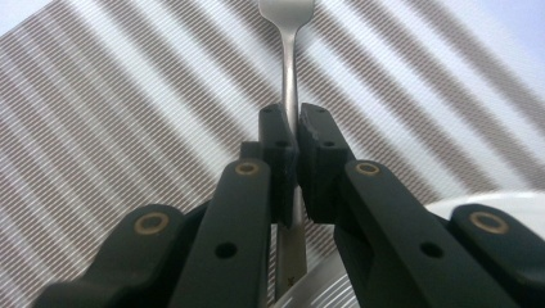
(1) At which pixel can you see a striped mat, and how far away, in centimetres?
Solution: (129, 128), 12.3 cm
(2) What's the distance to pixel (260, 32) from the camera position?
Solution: 13.2 cm
